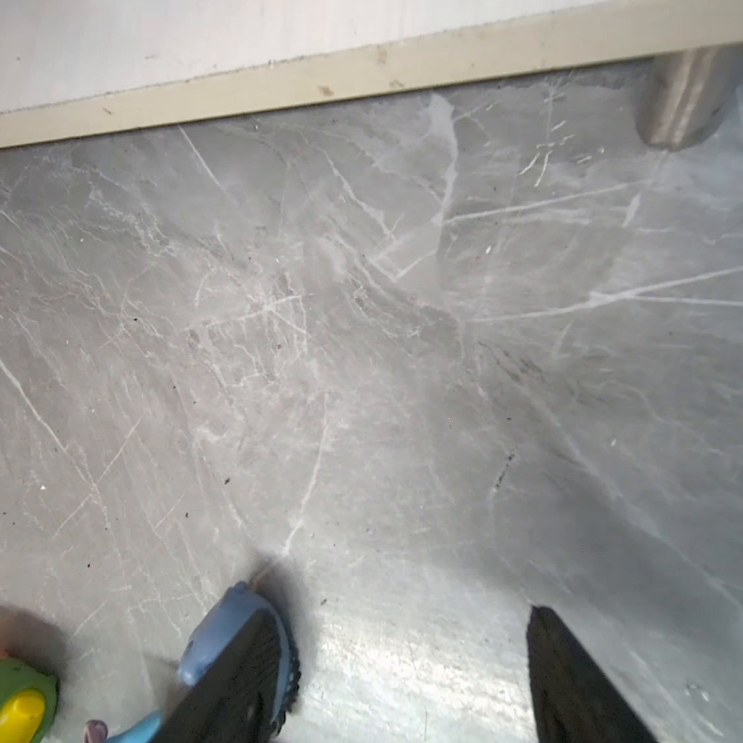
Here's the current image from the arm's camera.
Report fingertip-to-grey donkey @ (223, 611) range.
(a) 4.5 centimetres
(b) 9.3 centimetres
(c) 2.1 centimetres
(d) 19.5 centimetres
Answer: (b)
